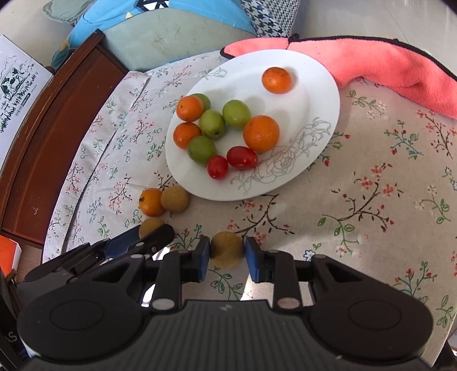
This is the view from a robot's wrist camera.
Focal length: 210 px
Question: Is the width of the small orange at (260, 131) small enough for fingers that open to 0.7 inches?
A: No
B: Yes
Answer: A: No

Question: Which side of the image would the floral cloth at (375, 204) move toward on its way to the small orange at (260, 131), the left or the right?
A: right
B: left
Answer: B: left

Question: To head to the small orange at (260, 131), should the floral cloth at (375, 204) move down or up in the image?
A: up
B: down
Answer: A: up

